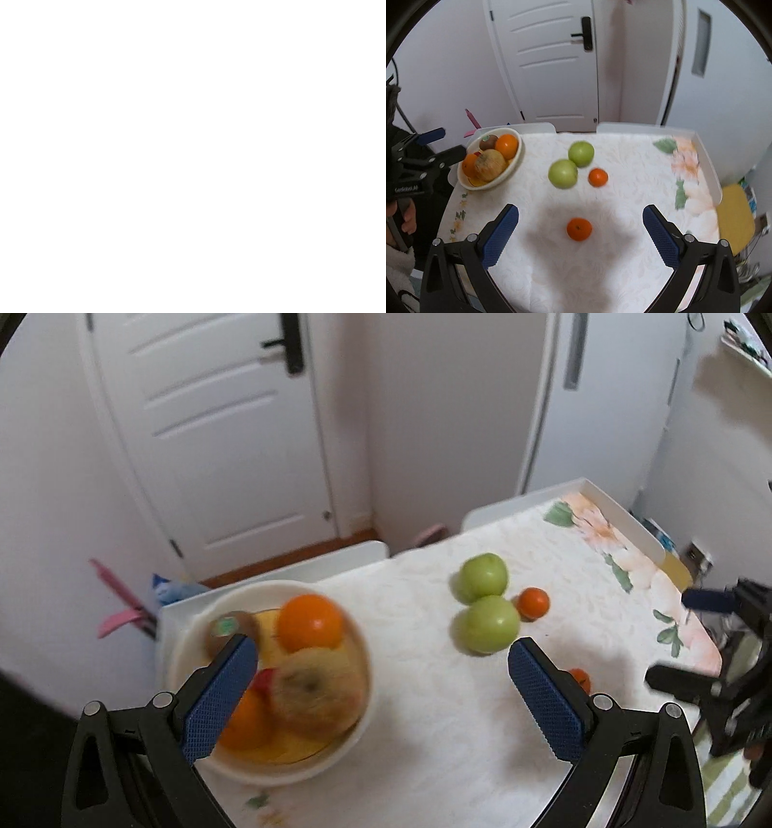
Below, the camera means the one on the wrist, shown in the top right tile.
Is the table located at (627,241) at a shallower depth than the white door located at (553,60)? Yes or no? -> Yes.
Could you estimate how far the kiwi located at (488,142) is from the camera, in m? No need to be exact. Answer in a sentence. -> The estimated depth of the kiwi located at (488,142) from the camera is 0.33 m.
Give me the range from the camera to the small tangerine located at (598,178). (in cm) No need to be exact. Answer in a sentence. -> From the viewpoint of this photo, the small tangerine located at (598,178) is 26 cm away.
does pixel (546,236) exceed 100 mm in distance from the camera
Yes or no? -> Yes.
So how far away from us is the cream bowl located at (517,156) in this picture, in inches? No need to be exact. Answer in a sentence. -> In camera coordinates, the cream bowl located at (517,156) has a depth of 12 in.
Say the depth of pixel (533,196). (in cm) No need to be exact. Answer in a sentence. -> In this image, the depth of pixel (533,196) is roughly 27 cm.
